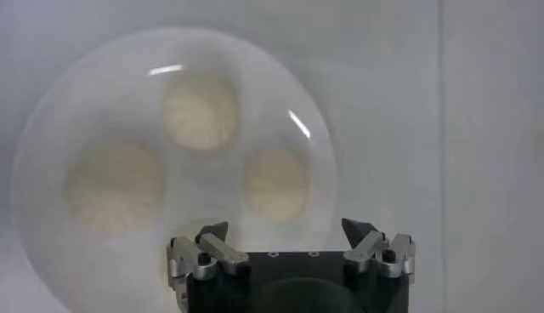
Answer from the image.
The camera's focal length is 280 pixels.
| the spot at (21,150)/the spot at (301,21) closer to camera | the spot at (21,150) |
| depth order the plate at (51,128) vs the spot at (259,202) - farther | the spot at (259,202) |
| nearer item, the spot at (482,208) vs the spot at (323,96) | the spot at (323,96) |
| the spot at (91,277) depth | 26.3 cm |
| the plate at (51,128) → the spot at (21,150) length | 2.8 cm |
